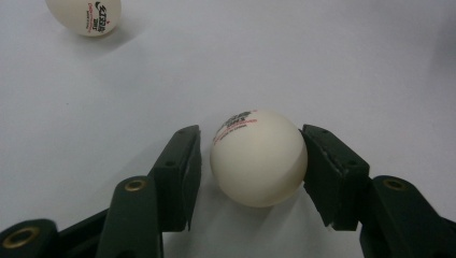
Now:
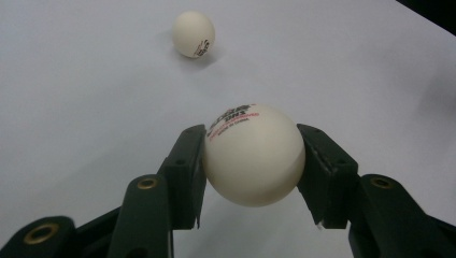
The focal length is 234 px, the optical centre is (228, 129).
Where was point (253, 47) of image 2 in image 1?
[191, 15]
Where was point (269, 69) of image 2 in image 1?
[214, 39]
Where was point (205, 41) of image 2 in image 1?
[97, 4]
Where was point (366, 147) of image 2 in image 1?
[370, 130]
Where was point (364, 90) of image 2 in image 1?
[354, 51]
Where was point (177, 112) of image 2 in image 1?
[60, 119]
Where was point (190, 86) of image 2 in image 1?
[88, 77]
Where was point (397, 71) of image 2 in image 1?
[394, 22]
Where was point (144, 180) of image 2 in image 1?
on the gripper
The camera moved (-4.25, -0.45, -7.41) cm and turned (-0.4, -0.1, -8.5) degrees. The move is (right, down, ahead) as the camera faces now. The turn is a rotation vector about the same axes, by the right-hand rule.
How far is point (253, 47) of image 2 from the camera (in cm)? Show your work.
Match in image 1: (191, 15)
Lens distortion: small
With the camera's turn undone = (191, 15) rotated by (0.4, 0.1, 8.5) degrees = (209, 9)
Shift in x = 209 - 253 = -44 px
Pixels from centre = 209 - 228 = -19 px
Depth = (focal length · move right - pixels from centre · move ahead) / shift = (234 · (-4.25) - (-19) · (-7.41)) / (-44) = (-994.5 - 140.79) / (-44) = -1135.29 / (-44) = 25.8 cm
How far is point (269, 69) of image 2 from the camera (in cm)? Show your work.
Match in image 1: (214, 39)
Lens distortion: small
With the camera's turn undone = (214, 39) rotated by (0.4, 0.1, 8.5) degrees = (228, 36)
Shift in x = 228 - 269 = -41 px
Pixels from centre = 228 - 228 = 0 px
Depth = (focal length · move right - pixels from centre · move ahead) / shift = (234 · (-4.25) - 0 · (-7.41)) / (-41) = (-994.5 - 0) / (-41) = -994.5 / (-41) = 24.3 cm
